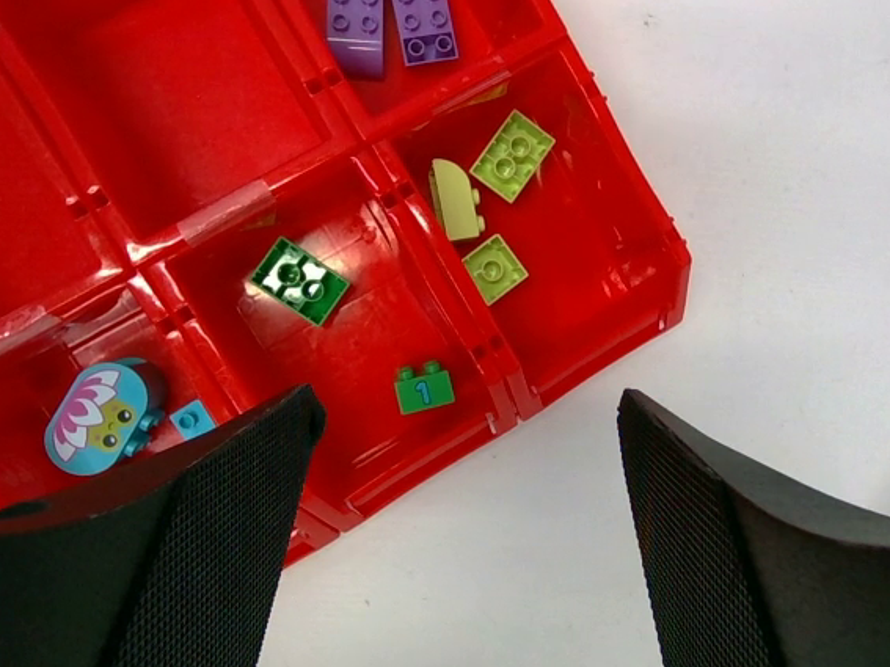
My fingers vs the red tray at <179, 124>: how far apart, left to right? left 177 mm
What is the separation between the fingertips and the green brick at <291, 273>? 231 mm
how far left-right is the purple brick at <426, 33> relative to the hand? left 34 mm
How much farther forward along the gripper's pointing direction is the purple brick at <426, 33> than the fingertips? 272 mm
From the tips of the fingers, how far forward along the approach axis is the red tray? 231 mm
